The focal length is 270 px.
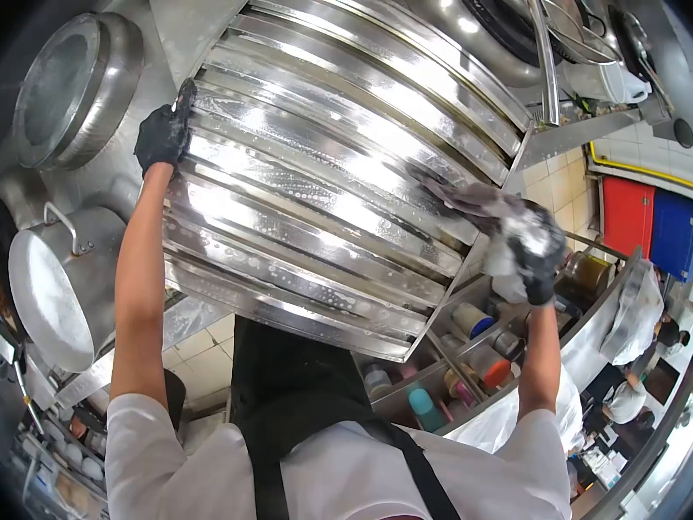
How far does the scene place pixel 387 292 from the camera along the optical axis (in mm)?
515

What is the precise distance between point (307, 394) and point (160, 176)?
0.45 metres

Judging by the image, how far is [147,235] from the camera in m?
0.26

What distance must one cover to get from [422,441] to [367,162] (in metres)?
0.41

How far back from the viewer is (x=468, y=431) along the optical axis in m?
0.68

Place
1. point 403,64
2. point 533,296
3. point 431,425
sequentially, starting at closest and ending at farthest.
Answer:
1. point 533,296
2. point 403,64
3. point 431,425

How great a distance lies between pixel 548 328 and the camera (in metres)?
0.31

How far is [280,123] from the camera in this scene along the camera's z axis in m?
0.37

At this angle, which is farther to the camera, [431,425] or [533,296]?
[431,425]

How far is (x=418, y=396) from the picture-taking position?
1003mm

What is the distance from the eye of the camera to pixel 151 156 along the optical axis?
0.953 ft

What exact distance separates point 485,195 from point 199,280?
1.566 ft

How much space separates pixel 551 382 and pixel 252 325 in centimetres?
65.3

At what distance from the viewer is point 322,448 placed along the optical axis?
0.657ft

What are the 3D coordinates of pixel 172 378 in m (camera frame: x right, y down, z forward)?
(-1.186, 0.783, 1.385)

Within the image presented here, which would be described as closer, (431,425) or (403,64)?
(403,64)

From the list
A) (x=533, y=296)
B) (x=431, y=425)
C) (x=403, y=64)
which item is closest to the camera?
(x=533, y=296)

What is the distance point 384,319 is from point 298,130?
1.270ft

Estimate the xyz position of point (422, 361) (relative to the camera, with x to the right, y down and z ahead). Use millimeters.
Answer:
(486, 649, 1576)

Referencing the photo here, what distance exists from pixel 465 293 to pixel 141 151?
63.51 inches

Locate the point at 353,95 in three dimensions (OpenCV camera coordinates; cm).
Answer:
(1.0, -26.9, 37.4)

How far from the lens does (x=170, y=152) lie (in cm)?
30.4
